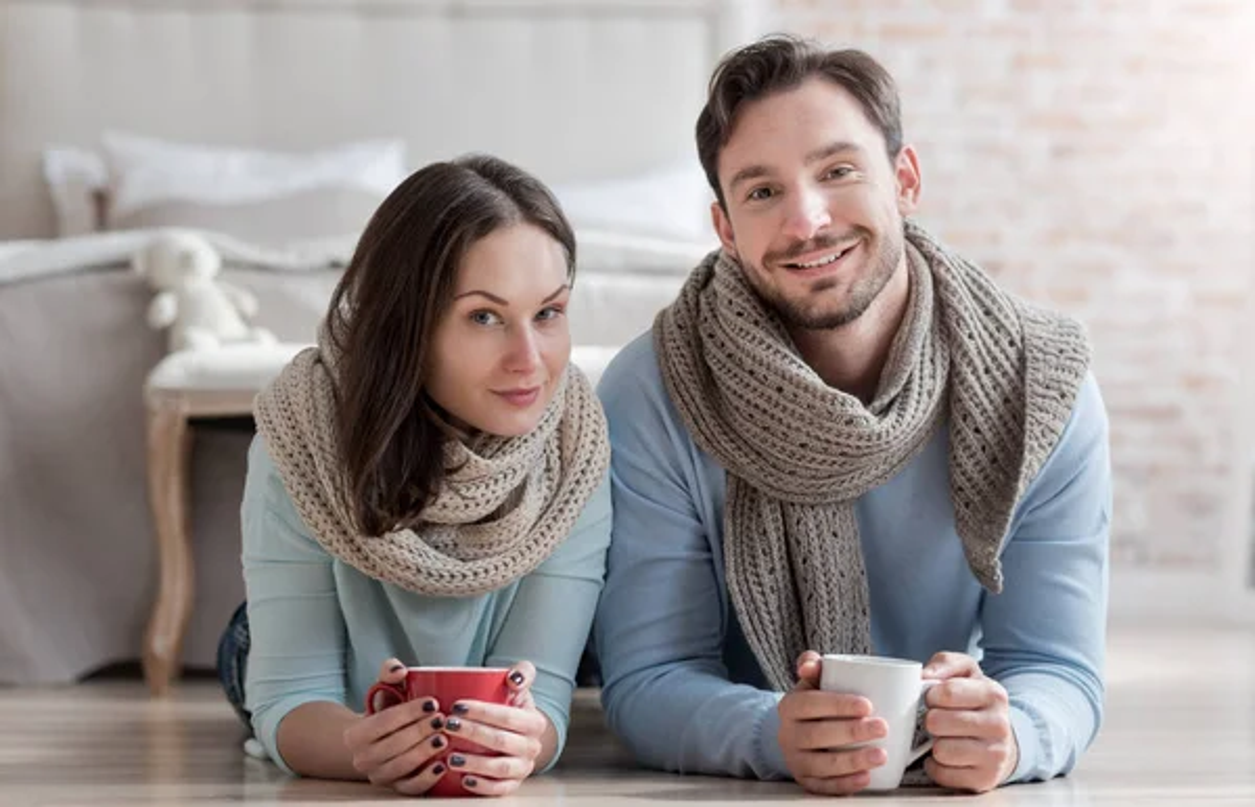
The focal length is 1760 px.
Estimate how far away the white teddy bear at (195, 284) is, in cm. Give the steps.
Endpoints: (163, 234), (220, 346)
Real size ~ 20.9 cm
Size in the image = sqrt((220 - 163)**2 + (346 - 234)**2) = 126 px
Depth = focal length * real size / size in the image = 1760 * 20.9 / 126 = 291.9 cm
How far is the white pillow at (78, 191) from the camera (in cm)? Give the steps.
Endpoints: (73, 146), (73, 236)
Real size ~ 22.0 cm
Size in the image = 236 - 146 = 90 px
Depth = focal length * real size / size in the image = 1760 * 22.0 / 90 = 430.2 cm
